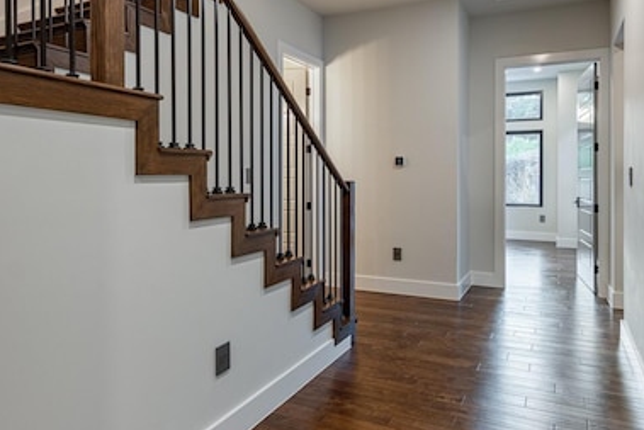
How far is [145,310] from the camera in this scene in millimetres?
1746

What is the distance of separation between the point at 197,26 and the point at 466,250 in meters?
3.26

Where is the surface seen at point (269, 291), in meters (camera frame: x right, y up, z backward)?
(-0.25, -0.37, -2.45)

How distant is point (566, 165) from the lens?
7728mm

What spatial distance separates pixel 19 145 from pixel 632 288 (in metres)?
3.31

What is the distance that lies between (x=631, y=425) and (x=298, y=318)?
170 cm

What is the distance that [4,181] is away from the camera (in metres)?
1.32

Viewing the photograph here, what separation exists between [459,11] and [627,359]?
3.19 m

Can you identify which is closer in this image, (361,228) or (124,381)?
(124,381)

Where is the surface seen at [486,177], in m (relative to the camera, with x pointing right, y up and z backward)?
(1.70, 0.39, -4.81)

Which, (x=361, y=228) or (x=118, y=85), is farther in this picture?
(x=361, y=228)

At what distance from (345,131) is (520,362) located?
2.77 metres

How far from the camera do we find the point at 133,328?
1704 millimetres

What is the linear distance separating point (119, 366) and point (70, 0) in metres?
1.21

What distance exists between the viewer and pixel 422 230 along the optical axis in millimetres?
4563

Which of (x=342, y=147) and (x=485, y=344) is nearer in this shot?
(x=485, y=344)

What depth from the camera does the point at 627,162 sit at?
10.4ft

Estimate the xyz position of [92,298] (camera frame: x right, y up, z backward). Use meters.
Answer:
(-0.71, -0.25, -1.57)

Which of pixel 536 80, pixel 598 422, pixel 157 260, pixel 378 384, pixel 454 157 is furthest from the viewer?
pixel 536 80

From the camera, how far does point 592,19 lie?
4.26 metres

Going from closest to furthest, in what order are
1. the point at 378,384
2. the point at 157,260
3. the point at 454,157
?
the point at 157,260, the point at 378,384, the point at 454,157

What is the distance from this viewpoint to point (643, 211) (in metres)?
2.61

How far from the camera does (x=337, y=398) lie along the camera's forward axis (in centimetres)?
261
